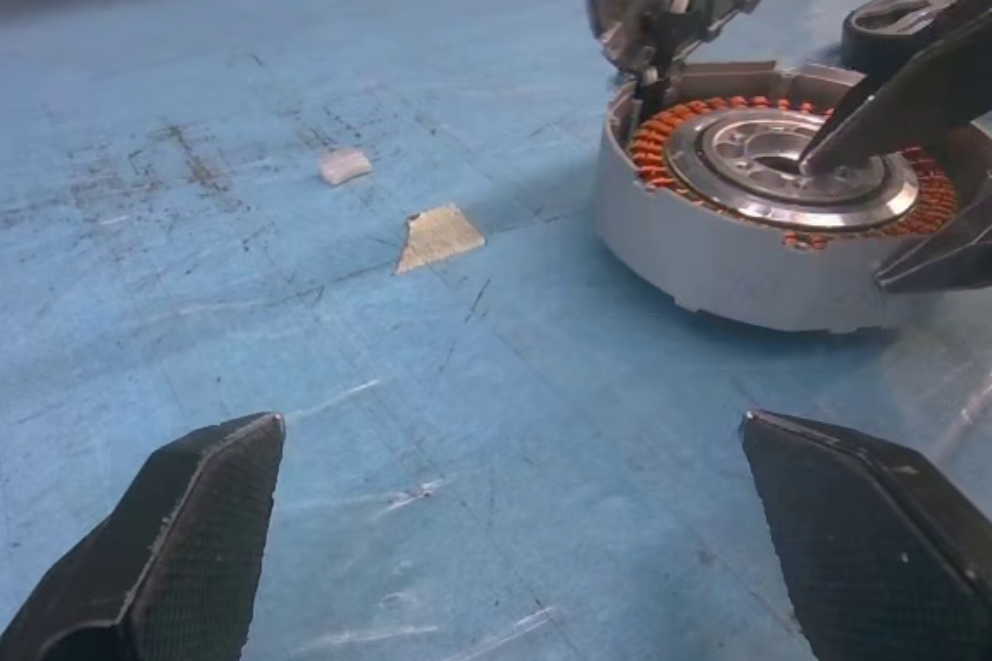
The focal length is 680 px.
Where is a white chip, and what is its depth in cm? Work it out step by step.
Location: (343, 162)
Edges: (321, 174), (364, 155)
Apparent size = sqrt((364 - 321)^2 + (174 - 155)^2) = 47 px
Actual size: about 1.6 cm
Distance = focal length * actual size / apparent size = 680 * 1.6 / 47 = 23.1 cm
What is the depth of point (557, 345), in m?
0.164
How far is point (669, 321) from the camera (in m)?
0.169
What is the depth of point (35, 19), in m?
0.345
